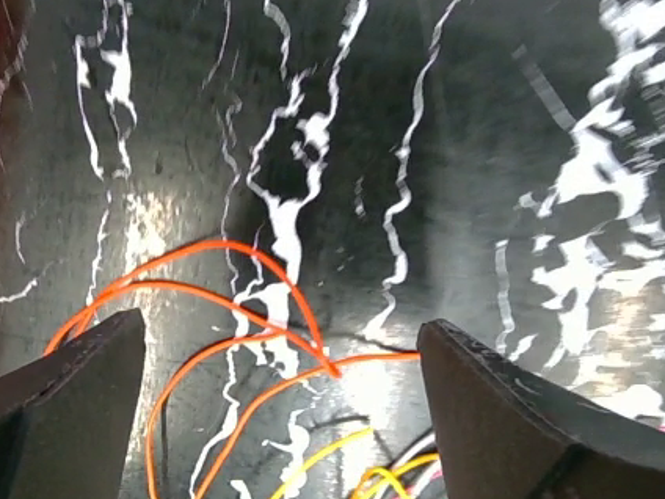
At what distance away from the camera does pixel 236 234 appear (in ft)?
0.67

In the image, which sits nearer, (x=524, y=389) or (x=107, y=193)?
(x=524, y=389)

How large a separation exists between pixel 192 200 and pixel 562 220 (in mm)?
122

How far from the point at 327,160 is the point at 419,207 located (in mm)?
34

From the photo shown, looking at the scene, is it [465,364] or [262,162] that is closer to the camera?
[465,364]

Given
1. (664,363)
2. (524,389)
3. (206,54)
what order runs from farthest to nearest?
(664,363) > (206,54) > (524,389)

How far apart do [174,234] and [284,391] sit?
0.07 metres

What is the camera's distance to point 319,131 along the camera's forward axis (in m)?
0.20

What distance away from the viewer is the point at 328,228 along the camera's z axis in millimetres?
203

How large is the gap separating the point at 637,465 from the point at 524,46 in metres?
0.16

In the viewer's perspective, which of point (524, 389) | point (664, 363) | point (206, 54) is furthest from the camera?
point (664, 363)

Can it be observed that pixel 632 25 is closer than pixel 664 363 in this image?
Yes

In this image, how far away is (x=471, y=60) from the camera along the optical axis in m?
0.19

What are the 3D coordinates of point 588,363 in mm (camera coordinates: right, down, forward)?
(88, 39, 214)

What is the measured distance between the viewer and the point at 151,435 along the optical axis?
217mm

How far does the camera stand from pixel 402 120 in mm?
197

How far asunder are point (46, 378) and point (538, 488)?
0.239 feet

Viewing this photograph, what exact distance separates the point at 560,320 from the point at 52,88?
0.608 ft

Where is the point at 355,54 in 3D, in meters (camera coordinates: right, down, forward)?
(0.007, -0.061, 0.193)

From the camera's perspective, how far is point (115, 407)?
118mm

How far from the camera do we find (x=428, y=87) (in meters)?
0.20

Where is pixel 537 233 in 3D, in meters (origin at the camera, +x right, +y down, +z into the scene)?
(0.067, -0.005, 0.205)

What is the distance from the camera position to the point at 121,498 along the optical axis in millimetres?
222
